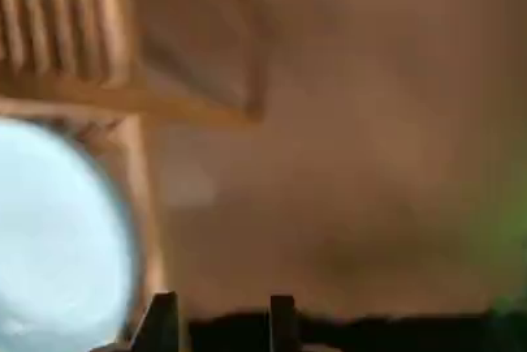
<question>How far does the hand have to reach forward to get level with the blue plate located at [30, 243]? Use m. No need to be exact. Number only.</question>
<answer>0.21</answer>
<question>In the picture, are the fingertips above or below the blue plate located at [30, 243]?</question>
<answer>below</answer>
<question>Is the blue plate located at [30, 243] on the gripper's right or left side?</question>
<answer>left</answer>
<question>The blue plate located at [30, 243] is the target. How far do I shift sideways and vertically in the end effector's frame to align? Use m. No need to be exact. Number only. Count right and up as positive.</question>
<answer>(-0.16, -0.05)</answer>
